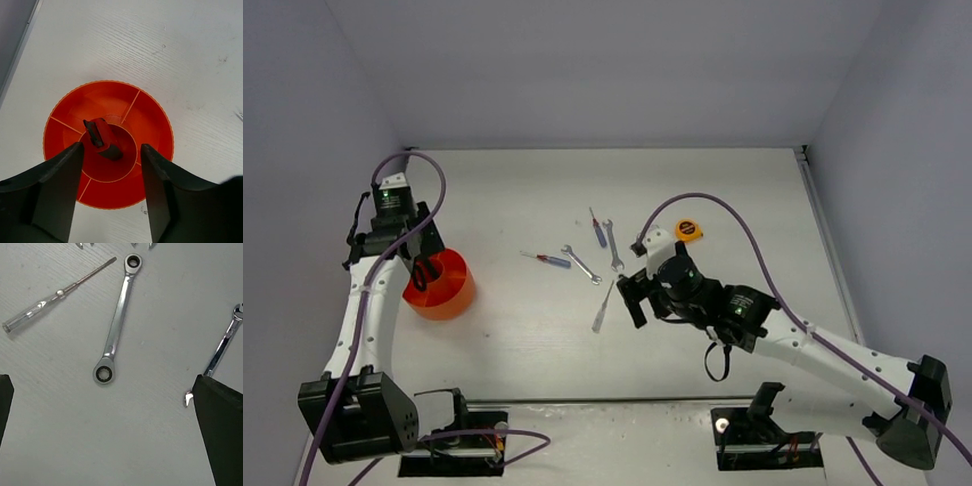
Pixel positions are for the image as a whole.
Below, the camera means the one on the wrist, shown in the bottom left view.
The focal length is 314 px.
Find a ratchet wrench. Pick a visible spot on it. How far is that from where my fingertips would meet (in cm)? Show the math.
Where the fingertips would meet: pixel (100, 382), depth ≈ 14.9 cm
Ratchet wrench: pixel (116, 318), depth ≈ 32.0 cm
Ahead = object depth - fingertip depth = 32.0 - 14.9 = 17.1 cm
Right of the fingertips ≈ 1.6 cm
Down from the fingertips ≈ -4.1 cm
Total distance = √(ahead² + right² + down²) = √(17.1² + 1.6² + (-4.1)²) = 17.7 cm
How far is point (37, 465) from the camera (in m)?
0.305
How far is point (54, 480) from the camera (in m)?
0.304
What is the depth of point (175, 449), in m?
0.309
